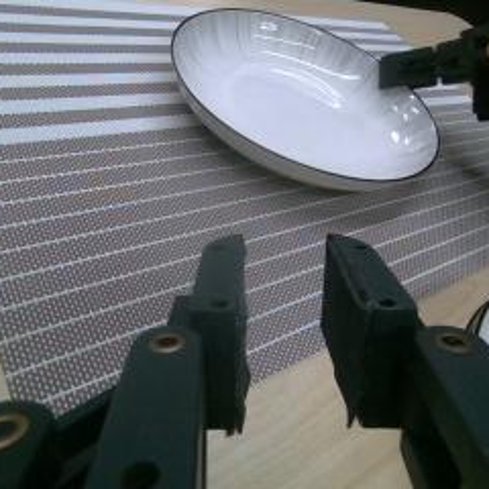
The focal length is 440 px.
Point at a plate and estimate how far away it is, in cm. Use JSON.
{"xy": [280, 90], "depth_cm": 32.6}
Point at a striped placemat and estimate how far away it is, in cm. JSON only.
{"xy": [100, 186], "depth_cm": 21.4}
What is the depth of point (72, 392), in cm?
15.2
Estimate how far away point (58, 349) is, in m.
0.159
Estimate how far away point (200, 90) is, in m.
0.278
